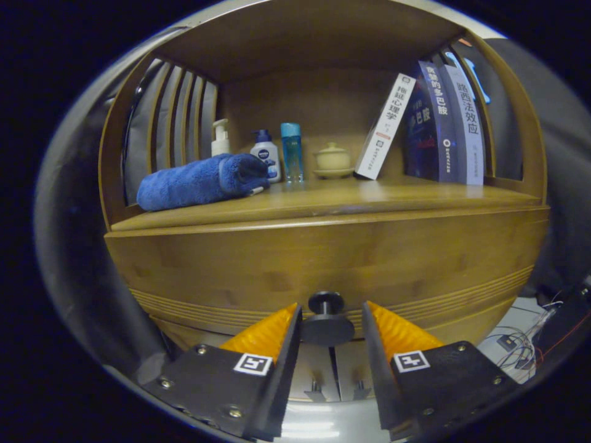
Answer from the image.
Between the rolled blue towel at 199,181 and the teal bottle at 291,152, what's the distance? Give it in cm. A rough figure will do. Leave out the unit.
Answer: 23
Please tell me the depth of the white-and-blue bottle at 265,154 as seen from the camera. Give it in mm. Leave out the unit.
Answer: 403
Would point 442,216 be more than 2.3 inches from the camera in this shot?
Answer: Yep
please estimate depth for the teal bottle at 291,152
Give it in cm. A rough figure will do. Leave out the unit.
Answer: 39
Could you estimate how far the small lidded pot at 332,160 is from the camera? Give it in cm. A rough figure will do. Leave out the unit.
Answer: 35
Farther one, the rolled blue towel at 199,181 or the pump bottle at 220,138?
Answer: pump bottle
